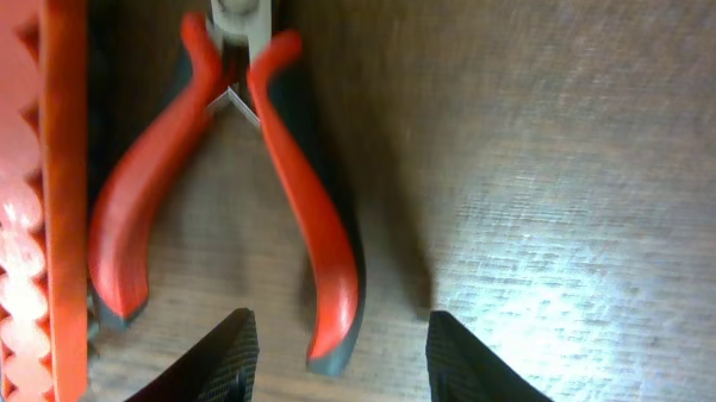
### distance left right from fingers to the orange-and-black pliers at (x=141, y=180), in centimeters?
4.4 left

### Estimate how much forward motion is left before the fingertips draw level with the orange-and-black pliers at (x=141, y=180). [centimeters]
0.7

